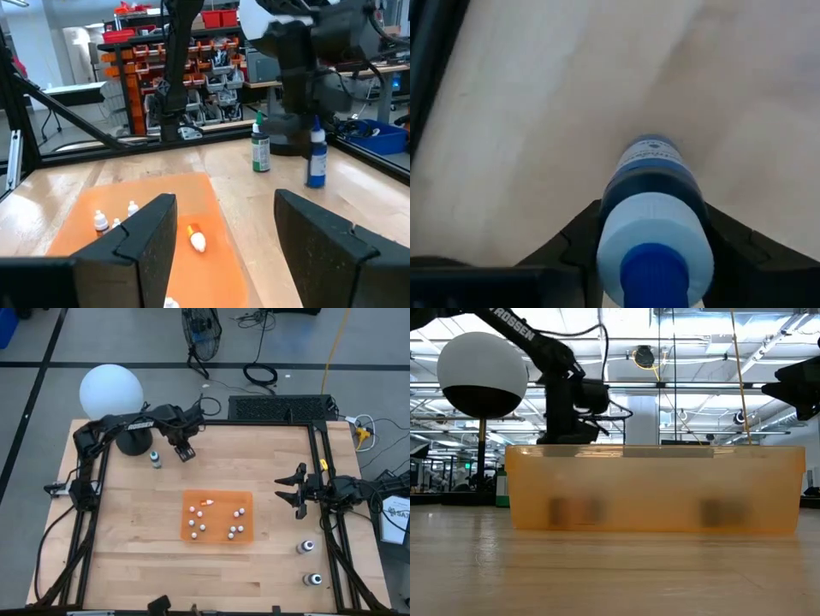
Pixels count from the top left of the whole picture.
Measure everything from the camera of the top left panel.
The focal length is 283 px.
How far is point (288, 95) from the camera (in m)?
0.43
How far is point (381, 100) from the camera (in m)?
2.86
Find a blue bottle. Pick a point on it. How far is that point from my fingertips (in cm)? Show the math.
Where the fingertips would meet: at (226, 198), depth ≈ 10.9 cm
Blue bottle: at (316, 156), depth ≈ 47.0 cm
Forward = object depth − fingertip depth = 47.0 − 10.9 = 36.1 cm
Right of the fingertips ≈ 18.5 cm
Down from the fingertips ≈ -0.8 cm
Straight-line distance = √(forward² + right² + down²) = √(36.1² + 18.5² + (-0.8)²) = 40.6 cm
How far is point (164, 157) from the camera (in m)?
0.71
